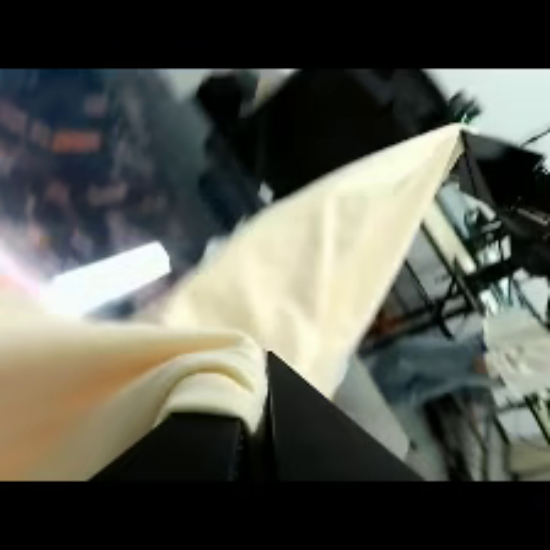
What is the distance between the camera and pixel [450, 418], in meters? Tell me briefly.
In this image, the depth of pixel [450, 418] is roughly 3.83 m.
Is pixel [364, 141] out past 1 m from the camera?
yes
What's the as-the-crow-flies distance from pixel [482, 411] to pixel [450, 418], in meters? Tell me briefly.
As the crow flies, pixel [482, 411] to pixel [450, 418] is 0.41 m.
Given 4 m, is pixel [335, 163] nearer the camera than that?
yes
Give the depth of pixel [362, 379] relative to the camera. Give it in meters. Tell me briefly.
From where the picture was taken, pixel [362, 379] is about 1.17 m away.
